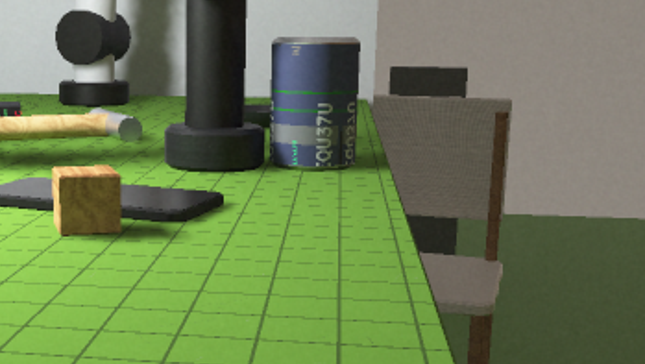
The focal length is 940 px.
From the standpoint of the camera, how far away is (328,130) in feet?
2.607

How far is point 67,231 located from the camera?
0.528 meters

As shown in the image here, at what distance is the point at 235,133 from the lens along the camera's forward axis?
77.8cm

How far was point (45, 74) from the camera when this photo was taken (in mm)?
1619

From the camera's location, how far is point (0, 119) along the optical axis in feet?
3.089

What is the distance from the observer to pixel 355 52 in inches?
31.59

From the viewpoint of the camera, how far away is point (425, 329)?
0.389 metres

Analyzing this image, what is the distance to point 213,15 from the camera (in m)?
0.774
